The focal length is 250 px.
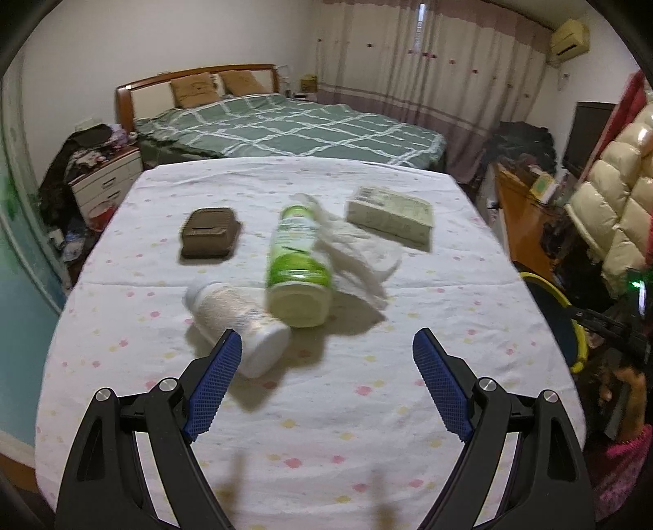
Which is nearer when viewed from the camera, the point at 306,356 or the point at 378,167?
the point at 306,356

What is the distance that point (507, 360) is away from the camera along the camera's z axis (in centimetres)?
19.6

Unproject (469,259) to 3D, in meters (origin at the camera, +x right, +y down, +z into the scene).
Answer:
(0.202, -0.014, 0.308)

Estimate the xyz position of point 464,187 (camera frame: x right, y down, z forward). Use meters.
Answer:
(1.629, -0.942, 2.482)

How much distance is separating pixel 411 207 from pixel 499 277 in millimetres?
162

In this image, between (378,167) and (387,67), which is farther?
(387,67)

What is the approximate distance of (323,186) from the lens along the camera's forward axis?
0.395 metres

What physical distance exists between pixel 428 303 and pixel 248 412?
198mm

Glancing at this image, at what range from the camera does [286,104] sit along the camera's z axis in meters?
2.072

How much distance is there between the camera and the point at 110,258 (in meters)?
0.237

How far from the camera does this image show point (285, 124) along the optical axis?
142.8 cm

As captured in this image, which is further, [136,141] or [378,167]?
[136,141]

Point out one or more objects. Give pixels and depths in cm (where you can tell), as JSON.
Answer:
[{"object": "brown container", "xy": [210, 236], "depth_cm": 24.4}, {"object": "green bed", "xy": [285, 126], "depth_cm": 138.1}, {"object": "cream box", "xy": [389, 215], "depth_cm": 30.7}, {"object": "white bottle", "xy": [232, 321], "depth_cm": 15.7}, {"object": "bin", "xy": [567, 321]}, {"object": "table", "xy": [326, 427], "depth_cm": 15.1}]

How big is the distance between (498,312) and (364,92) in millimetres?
3254

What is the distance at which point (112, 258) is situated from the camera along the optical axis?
0.777ft

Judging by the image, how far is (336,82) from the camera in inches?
103.30

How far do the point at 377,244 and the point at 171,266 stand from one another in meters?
0.241

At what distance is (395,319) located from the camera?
226 millimetres
